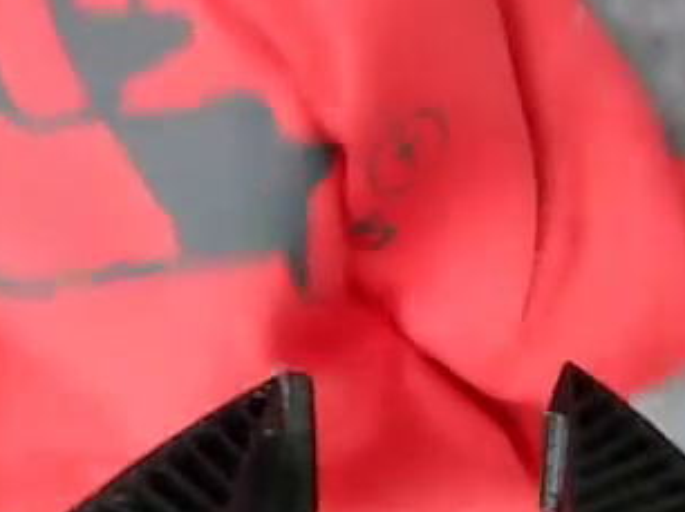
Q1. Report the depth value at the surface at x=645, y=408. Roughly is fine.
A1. 196 millimetres.

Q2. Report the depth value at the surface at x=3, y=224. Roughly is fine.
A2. 180 millimetres.

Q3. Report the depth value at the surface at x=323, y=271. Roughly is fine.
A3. 183 millimetres.

